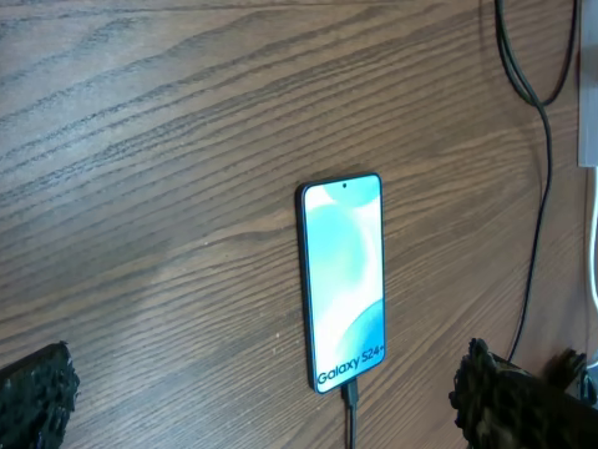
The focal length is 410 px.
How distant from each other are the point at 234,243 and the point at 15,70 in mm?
140

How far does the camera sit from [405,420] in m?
0.387

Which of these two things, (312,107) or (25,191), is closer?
(25,191)

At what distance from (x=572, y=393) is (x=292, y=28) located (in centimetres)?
60.9

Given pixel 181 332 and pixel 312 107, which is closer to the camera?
pixel 181 332

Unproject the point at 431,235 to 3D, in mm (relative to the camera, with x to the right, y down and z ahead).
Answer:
(119, 10, 373)

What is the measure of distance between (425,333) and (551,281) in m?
0.267

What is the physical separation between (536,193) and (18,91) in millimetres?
515

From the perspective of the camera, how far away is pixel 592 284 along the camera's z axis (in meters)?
0.627

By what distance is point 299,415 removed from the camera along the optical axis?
0.301 m

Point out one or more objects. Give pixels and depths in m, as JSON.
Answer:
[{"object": "phone", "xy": [344, 281], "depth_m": 0.299}]

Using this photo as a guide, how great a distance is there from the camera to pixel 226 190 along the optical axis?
23.9cm

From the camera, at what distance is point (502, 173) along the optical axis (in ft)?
1.430

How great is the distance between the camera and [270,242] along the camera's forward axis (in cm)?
26.4

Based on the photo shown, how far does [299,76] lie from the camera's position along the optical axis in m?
0.260

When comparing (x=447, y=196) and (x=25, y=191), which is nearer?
(x=25, y=191)

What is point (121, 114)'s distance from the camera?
0.646ft

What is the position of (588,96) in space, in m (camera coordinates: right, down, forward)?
(0.356, -0.157, 0.517)
